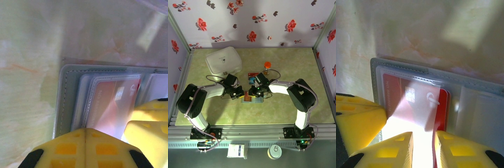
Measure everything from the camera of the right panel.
Input: Move the end effector until it points at the red credit card at pixel (x=413, y=96) — how far in each direction, sideways and vertical?
1: left 0.7 cm, down 2.5 cm
2: left 0.7 cm, up 2.5 cm
Output: 2: left 0.7 cm, up 2.5 cm
Input: Along the approach vector, what's the offset from the TCP to the red credit card at pixel (x=413, y=96)?
Output: 1.3 cm
